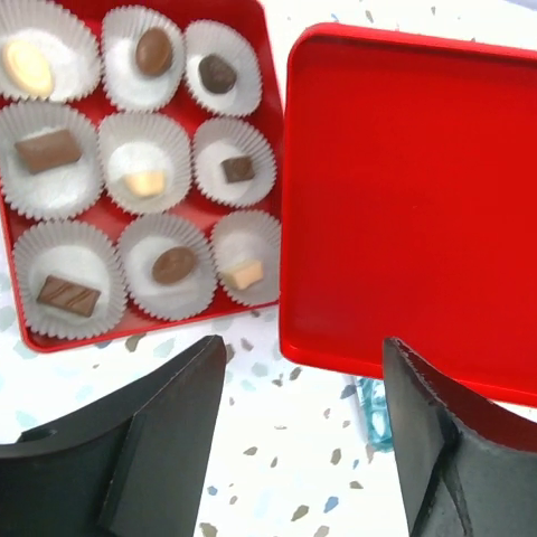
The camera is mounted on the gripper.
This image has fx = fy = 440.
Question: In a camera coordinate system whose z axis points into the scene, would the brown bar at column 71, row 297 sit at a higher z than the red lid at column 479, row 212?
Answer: yes

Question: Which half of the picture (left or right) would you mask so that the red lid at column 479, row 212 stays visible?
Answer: left

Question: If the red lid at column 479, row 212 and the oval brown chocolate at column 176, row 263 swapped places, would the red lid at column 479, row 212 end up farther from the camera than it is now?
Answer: yes

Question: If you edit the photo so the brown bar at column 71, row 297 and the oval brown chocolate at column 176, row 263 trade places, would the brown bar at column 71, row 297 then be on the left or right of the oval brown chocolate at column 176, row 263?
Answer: right

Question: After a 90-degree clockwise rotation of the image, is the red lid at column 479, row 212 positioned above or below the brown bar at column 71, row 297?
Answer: below

